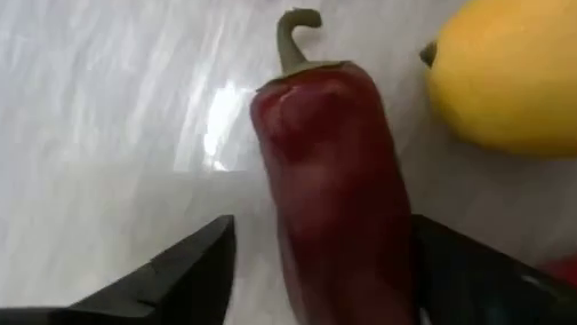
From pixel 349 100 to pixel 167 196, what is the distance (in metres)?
0.082

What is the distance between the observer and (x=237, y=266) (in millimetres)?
138

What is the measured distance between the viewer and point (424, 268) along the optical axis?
92mm

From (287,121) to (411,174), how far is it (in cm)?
6.7

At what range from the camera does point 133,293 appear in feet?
0.203

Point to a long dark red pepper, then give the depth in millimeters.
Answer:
(341,223), 90 millimeters

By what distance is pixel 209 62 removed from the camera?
0.133 m

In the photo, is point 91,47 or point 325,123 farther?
point 91,47

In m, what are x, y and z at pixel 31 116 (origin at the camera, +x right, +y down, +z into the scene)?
(-0.094, -0.017, 0.135)

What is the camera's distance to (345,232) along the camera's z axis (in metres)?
0.090

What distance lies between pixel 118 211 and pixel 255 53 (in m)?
0.077

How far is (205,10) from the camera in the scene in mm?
132

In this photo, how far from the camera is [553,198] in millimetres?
135

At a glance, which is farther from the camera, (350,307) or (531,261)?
(531,261)

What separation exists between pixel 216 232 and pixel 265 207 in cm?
4.6

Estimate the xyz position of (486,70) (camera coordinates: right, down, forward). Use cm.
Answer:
(5.1, -2.4, 9.5)

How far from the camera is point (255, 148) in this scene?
135 millimetres
